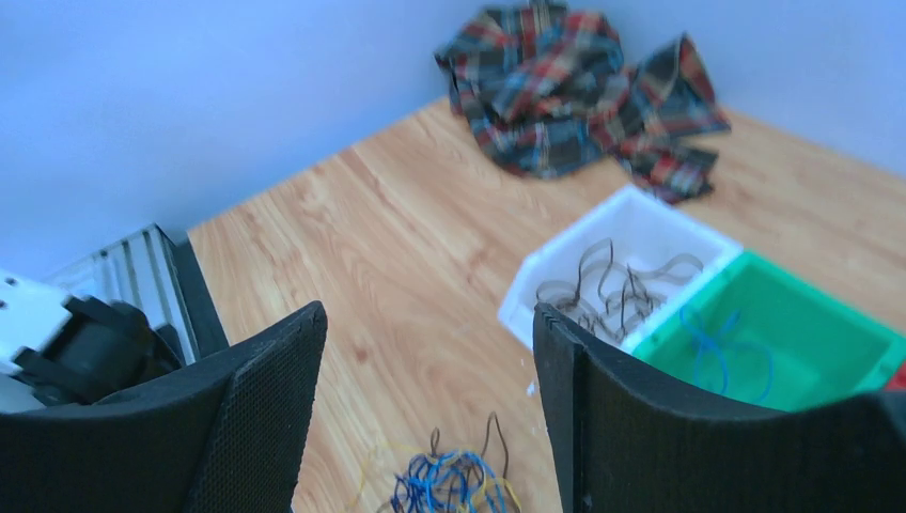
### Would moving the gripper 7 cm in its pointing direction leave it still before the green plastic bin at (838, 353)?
Yes

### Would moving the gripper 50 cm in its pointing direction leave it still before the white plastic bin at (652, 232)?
No

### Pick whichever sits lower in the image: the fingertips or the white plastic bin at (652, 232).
The fingertips are lower in the image.

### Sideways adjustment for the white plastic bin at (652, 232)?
About 20.5 cm to the right, I think.

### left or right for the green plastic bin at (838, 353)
Right!

